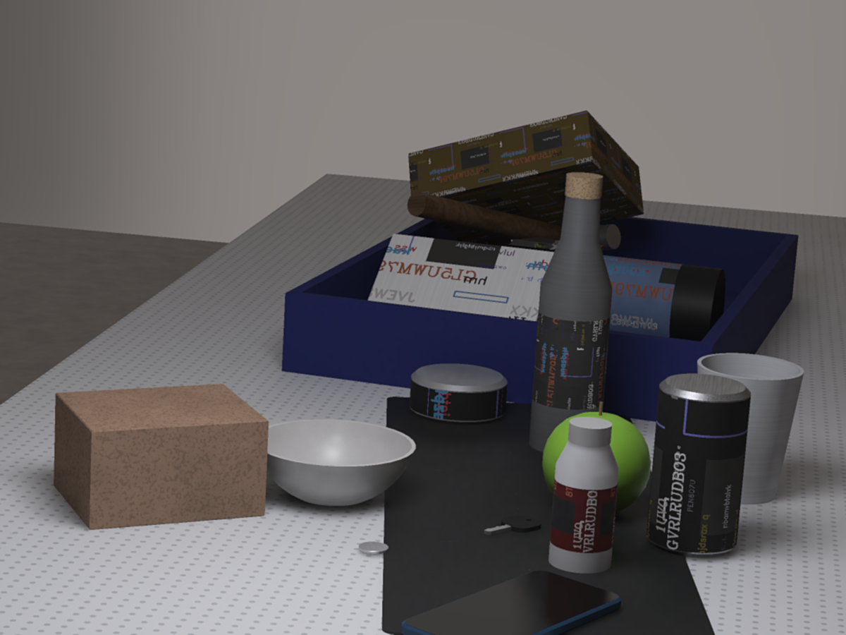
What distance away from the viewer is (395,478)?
5.222 feet

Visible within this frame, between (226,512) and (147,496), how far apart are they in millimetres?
63

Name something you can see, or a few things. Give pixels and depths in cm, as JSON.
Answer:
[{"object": "box", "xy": [529, 172], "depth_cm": 217.8}, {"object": "bottle", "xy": [572, 316], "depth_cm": 173.3}]

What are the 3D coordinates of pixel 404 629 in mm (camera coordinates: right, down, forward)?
(-12, 198, 1344)

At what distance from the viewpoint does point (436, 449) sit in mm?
1757

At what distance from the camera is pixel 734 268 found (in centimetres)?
243.4

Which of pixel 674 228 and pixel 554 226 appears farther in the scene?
pixel 674 228

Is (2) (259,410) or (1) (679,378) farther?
(2) (259,410)

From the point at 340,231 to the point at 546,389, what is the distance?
963 mm

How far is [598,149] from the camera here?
2182mm

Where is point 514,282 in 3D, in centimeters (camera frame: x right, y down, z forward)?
(8.6, -3.3, 199.7)

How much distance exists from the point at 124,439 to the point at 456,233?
863 millimetres

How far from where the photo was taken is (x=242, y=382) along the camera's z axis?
1.936 meters

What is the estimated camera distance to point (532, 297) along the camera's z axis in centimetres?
198.2

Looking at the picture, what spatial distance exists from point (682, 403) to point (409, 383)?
48.4 centimetres

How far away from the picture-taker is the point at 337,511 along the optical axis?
158.9 centimetres

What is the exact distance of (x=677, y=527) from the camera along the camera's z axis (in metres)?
1.522

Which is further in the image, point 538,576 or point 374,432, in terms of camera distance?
point 374,432
